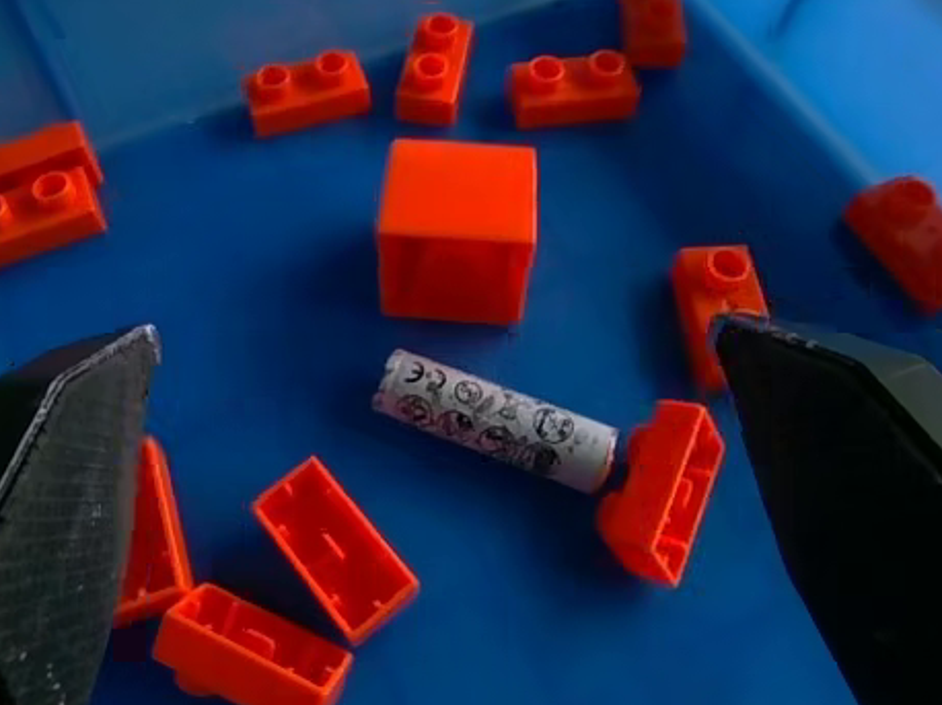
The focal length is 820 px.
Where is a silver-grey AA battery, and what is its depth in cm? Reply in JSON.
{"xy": [443, 401], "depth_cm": 16.2}
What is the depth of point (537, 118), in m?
0.21
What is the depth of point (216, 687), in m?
0.14
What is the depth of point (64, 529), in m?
0.07
